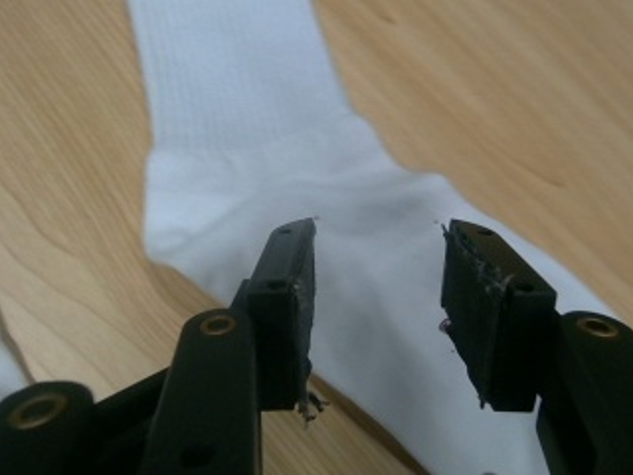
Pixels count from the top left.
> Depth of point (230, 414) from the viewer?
5.3 centimetres.
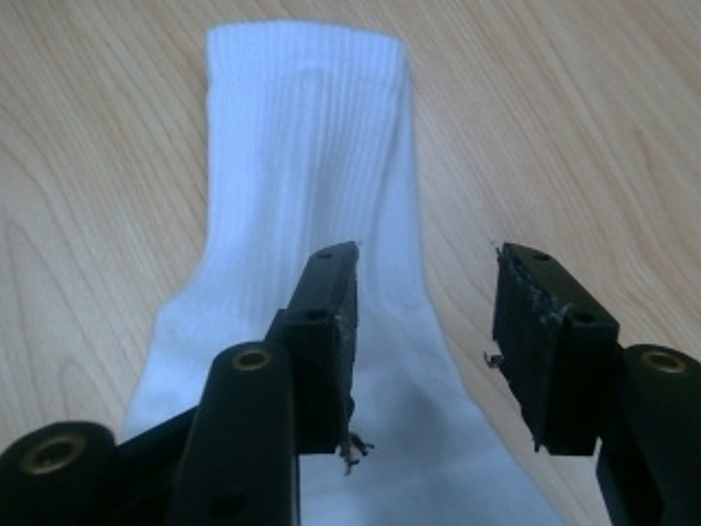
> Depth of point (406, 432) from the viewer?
14.8 centimetres.
